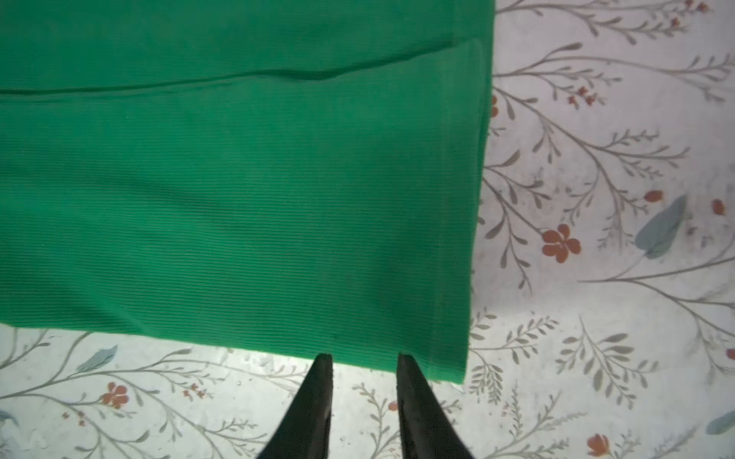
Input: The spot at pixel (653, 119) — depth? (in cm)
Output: Around 12cm.
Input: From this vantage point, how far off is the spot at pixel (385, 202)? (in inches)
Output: 5in.
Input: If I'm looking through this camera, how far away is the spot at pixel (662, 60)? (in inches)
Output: Estimated at 5in.
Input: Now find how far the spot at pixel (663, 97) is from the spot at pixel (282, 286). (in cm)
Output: Estimated: 21cm.
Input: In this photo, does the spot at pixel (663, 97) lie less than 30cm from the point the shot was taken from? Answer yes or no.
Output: Yes.
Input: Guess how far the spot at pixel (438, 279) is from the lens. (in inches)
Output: Approximately 5in.
